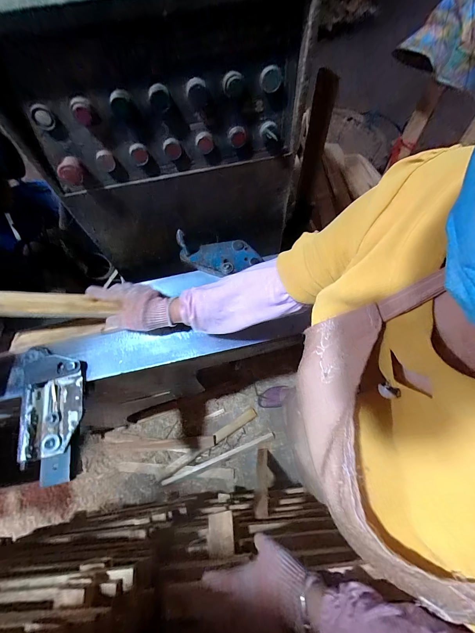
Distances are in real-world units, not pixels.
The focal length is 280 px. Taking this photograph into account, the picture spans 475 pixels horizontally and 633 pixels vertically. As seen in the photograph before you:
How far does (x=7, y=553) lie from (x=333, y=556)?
0.70 meters

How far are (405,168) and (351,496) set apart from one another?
0.27 metres

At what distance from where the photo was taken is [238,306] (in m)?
0.46

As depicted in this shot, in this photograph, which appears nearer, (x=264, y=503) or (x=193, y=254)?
(x=193, y=254)

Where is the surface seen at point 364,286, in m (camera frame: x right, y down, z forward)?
(0.116, -0.027, 0.252)

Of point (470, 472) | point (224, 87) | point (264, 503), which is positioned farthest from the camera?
point (264, 503)

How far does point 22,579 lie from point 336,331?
0.65 meters

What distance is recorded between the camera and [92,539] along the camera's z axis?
672 millimetres

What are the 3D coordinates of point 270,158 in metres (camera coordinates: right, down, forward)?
(0.062, -0.293, 0.513)

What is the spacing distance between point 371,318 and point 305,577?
36.9 centimetres

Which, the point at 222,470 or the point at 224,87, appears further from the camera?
the point at 222,470

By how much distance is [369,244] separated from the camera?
25.5 cm

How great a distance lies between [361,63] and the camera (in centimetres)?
111.4

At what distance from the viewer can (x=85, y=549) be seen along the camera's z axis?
612 mm

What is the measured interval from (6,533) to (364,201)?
5.267 ft

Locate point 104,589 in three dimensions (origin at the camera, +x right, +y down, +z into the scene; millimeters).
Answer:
(-203, 416, 422)

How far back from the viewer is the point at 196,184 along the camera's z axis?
0.53 meters

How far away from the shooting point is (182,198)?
555 millimetres

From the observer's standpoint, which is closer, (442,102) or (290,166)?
(290,166)

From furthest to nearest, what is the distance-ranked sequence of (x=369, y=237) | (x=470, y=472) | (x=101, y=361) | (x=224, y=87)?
(x=101, y=361)
(x=224, y=87)
(x=369, y=237)
(x=470, y=472)

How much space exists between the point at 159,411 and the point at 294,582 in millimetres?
989

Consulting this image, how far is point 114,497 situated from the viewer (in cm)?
115.9

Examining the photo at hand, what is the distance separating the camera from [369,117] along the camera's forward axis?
55.92 inches
